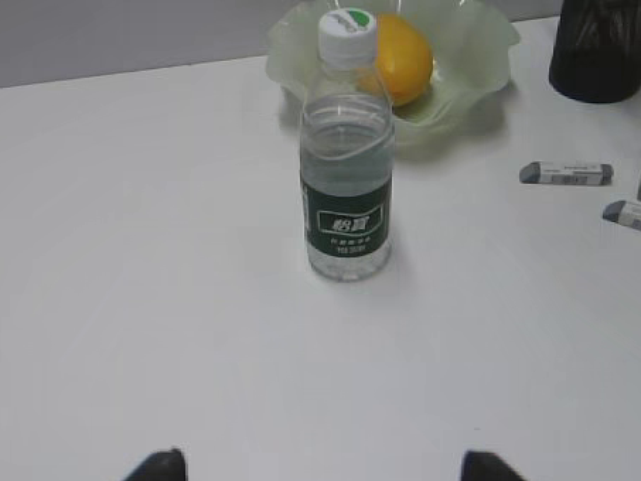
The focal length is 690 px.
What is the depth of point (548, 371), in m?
0.42
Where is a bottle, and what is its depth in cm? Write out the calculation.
Pixel: (347, 171)
Opposite edges: (299, 142), (394, 142)
Apparent size = 394 - 299 = 95 px
Real size: about 5.6 cm
Distance from the camera = focal length * real size / apparent size = 690 * 5.6 / 95 = 40.7 cm
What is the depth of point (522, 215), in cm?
51.3
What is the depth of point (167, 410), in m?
0.42
